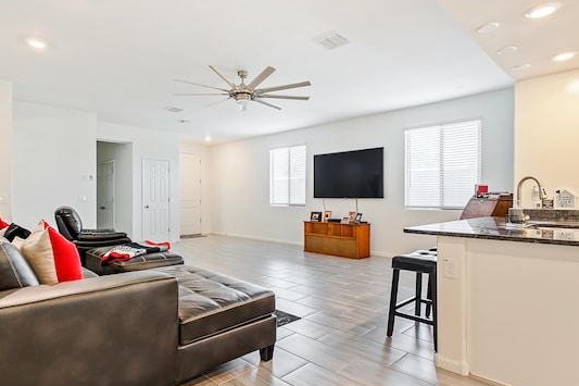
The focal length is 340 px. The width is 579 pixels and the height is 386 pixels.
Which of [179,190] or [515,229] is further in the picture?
[179,190]

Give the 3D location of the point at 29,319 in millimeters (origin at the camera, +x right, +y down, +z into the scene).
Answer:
(-1084, 525, 1401)

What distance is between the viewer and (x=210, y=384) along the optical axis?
2.06 m

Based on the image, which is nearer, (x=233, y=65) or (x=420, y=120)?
(x=233, y=65)

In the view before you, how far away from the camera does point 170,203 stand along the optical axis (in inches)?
325

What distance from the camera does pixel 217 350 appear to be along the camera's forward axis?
204 centimetres

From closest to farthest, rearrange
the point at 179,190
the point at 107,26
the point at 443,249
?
1. the point at 443,249
2. the point at 107,26
3. the point at 179,190

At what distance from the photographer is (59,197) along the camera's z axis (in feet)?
19.6

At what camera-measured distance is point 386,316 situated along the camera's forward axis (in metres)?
3.21

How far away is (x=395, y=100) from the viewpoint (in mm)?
5593

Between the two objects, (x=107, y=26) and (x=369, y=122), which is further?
(x=369, y=122)

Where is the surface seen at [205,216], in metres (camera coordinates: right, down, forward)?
(-2.50, 0.71, 10.16)

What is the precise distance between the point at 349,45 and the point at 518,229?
2258 millimetres

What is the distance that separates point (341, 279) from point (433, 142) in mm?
2888

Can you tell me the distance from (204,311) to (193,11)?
7.74 ft

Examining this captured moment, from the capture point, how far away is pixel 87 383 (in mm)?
1561

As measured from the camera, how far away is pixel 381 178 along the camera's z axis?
21.1 ft

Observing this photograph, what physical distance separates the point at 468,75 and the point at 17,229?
17.5ft

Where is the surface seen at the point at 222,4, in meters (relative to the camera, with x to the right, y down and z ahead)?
(-0.54, -1.50, 2.73)

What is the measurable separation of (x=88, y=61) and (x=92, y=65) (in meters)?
0.14

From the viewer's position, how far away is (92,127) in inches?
252

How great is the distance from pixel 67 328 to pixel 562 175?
4266 mm

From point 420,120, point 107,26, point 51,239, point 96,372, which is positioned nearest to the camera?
point 96,372
